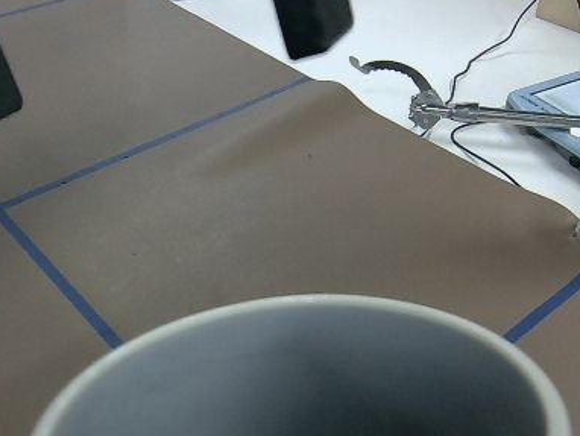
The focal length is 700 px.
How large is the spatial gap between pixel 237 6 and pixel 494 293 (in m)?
0.855

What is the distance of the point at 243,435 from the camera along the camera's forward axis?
13.0cm

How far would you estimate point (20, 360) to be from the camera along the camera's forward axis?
19.64 inches

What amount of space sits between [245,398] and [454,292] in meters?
0.467

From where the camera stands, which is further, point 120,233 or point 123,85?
point 123,85

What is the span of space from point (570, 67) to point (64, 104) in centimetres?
76.2

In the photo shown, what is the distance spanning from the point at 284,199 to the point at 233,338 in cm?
53.8

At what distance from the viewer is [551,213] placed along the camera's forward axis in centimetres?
65.1

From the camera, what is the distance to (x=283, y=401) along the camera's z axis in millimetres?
129

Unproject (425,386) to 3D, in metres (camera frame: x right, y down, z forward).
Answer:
(0.024, 0.030, 0.124)

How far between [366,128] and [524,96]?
0.327 m

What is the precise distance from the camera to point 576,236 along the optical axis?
0.622 m

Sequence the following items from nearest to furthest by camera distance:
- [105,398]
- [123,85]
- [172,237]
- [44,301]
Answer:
[105,398], [44,301], [172,237], [123,85]

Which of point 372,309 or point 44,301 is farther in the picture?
point 44,301

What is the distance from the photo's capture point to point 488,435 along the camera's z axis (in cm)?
12.0

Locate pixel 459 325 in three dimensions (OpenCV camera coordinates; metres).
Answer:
(0.029, 0.018, 0.120)

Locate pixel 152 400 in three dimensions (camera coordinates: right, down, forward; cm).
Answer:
(-2.4, 3.2, 12.0)

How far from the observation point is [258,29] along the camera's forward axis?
1191mm

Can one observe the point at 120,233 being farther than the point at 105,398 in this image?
Yes

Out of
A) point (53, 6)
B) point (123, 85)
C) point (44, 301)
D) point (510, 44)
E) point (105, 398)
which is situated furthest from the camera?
point (510, 44)

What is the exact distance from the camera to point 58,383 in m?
0.484

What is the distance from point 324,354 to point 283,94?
70.5 centimetres

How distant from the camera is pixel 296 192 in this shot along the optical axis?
67.0 cm
